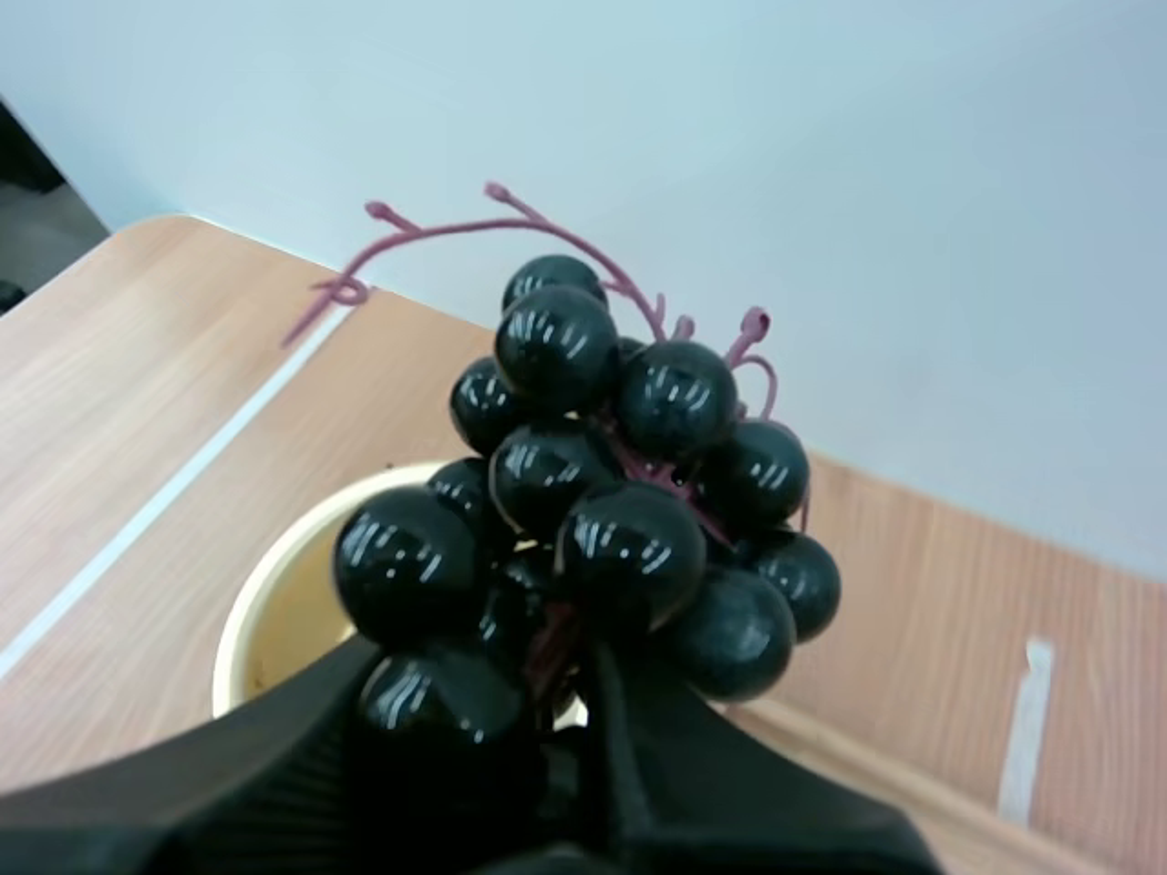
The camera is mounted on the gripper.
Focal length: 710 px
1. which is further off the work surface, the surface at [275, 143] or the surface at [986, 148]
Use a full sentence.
Of the surface at [275, 143] and the surface at [986, 148], the surface at [986, 148] is higher.
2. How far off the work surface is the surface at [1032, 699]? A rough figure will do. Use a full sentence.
Measured up from the work surface, the surface at [1032, 699] is at 0cm.
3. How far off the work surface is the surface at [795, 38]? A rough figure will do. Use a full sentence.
Measured up from the work surface, the surface at [795, 38] is at 22cm.
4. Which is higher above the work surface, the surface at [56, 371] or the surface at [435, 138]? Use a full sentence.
The one that's higher is the surface at [435, 138].
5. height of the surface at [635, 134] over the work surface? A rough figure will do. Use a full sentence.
Measured up from the work surface, the surface at [635, 134] is at 17cm.
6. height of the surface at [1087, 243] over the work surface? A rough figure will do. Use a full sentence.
Relative to the work surface, the height of the surface at [1087, 243] is 17cm.
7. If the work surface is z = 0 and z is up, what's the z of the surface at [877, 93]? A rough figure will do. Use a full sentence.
The surface at [877, 93] is 21cm above the work surface.
